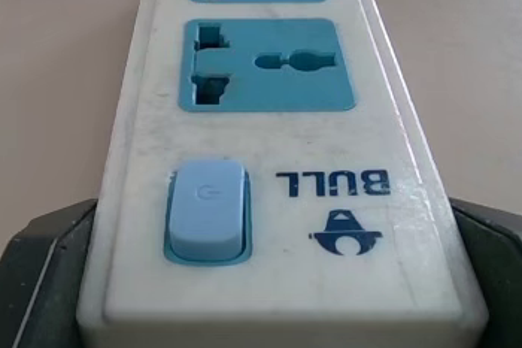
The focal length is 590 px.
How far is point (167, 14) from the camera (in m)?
0.135
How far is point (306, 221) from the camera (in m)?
0.089
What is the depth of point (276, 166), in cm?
9.8
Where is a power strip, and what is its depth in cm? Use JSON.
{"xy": [276, 268], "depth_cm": 8.3}
